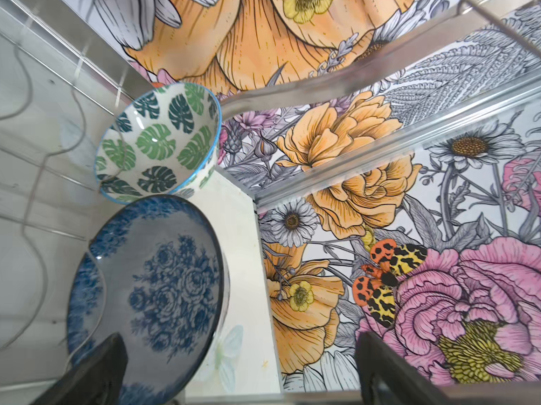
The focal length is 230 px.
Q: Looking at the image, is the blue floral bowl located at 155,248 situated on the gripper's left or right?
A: Left.
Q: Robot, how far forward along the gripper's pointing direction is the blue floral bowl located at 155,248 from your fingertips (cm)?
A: About 9.9 cm.
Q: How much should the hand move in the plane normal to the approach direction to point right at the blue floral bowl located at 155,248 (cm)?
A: 6.8 cm to the left, 2.4 cm down.
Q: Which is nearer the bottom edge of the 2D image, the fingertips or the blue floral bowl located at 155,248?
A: The fingertips.
